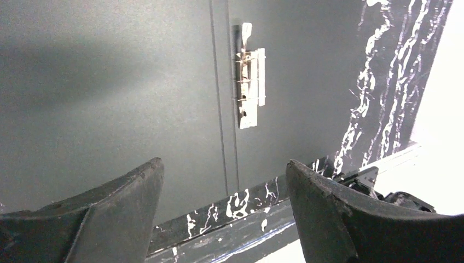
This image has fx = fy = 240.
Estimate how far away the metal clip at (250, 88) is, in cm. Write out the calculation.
Actual size ≈ 13.0 cm
Edge pixels: (250, 23), (250, 126)
Size in pixels = 126 - 23 = 103 px
Depth = focal length * actual size / size in pixels = 240 * 13.0 / 103 = 30.3 cm
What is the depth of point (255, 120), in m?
0.331
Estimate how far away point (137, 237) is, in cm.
10.6
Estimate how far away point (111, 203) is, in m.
0.083
